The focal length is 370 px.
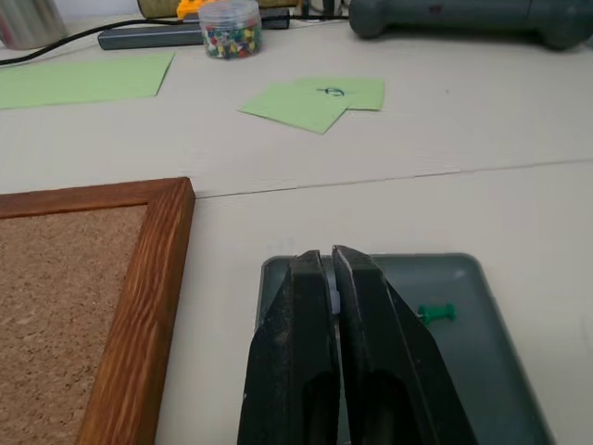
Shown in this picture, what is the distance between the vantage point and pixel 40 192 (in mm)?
195

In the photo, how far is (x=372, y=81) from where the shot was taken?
0.31 m

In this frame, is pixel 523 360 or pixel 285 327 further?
pixel 523 360

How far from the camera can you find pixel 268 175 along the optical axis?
21.9cm

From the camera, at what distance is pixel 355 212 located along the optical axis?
0.19 m

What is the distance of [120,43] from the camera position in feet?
1.28

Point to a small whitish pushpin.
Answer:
(332,294)

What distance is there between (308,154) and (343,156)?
0.02 meters

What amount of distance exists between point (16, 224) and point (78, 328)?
8.1cm

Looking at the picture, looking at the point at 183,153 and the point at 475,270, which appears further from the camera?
the point at 183,153

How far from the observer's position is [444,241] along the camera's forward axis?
0.17 m

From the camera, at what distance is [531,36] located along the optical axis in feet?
1.22

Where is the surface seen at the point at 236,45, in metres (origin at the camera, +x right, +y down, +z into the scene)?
(-0.055, -0.174, 0.357)

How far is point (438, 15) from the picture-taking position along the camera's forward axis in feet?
1.23

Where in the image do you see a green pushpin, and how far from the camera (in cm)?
(436, 313), 14.4 cm

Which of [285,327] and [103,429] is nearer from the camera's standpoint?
[285,327]

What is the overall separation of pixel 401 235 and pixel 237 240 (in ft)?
0.26

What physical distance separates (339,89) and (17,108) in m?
0.27

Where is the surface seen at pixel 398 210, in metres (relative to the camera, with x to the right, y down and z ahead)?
(0.056, -0.007, 0.193)
